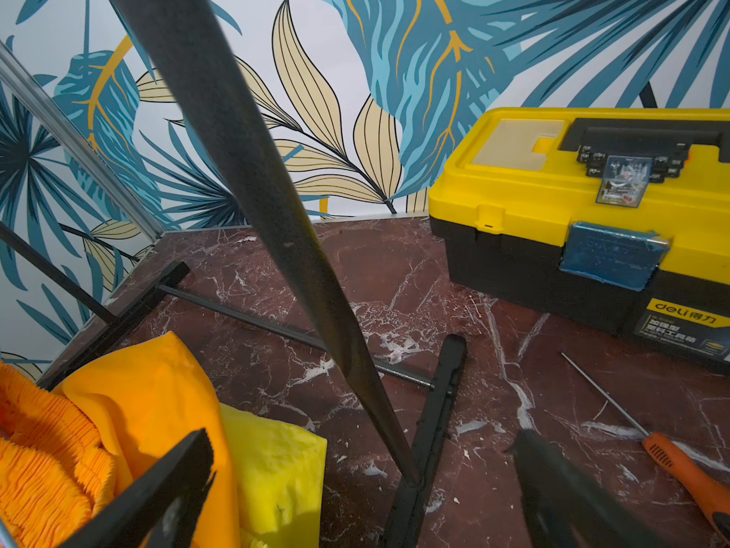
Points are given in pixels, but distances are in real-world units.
Going straight from the point at (267,41) to the point at (29,136) covers 54.9cm.
Between the point at (29,136) and the point at (267,41), the lens is nearest to the point at (267,41).
The point at (77,345) and the point at (208,517) sit about 58.9cm from each other.
Comparing how far the point at (424,390) and the point at (77,345) are from the camera, the farther is the point at (77,345).
The image puts the point at (208,517) at a depth of 20.7cm.
Looking at the point at (292,354) and the point at (143,275), what sits nearer the lens is the point at (292,354).
The distance from the point at (143,275) to the point at (424,390) is 66.5cm.
